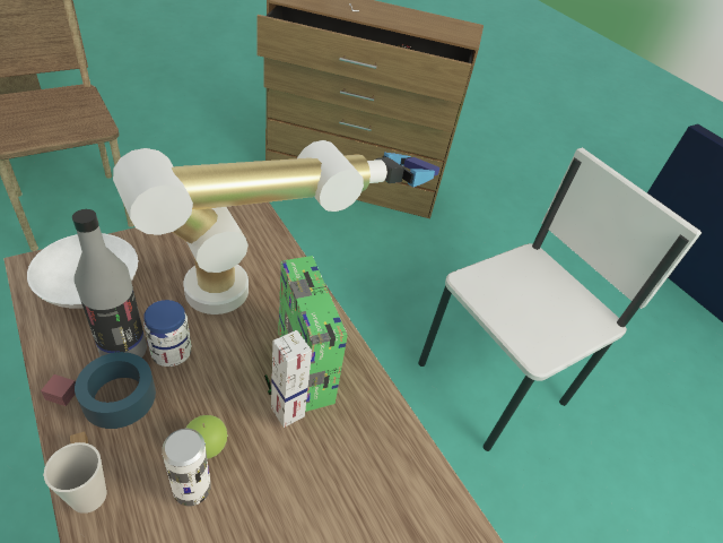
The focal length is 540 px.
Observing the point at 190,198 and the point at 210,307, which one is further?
the point at 210,307

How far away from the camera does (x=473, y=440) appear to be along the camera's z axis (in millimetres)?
1843

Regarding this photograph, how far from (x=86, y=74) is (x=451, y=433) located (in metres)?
2.00

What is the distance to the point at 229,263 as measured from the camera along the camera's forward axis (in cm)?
95.6

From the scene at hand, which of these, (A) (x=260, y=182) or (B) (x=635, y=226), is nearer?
(A) (x=260, y=182)

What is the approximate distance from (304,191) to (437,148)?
5.068ft

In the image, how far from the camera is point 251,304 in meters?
1.05

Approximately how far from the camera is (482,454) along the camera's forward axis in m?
1.81

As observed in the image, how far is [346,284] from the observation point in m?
2.28

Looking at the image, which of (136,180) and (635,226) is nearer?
(136,180)

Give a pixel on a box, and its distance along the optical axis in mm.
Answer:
(289, 377), 782 mm

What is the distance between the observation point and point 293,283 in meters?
0.85

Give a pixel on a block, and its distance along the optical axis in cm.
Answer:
[59,389], 84.7 cm

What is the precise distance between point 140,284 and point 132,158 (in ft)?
1.04

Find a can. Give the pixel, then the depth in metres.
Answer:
(186, 466), 0.687 metres

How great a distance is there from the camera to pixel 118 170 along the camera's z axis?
2.698ft

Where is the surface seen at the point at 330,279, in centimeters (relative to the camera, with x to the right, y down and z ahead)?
(-13.1, 3.6, 228.5)

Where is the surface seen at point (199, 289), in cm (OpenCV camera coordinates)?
(-30.5, 3.3, 101.7)

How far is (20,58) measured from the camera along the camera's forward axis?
6.749 feet

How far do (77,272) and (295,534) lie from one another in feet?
1.61
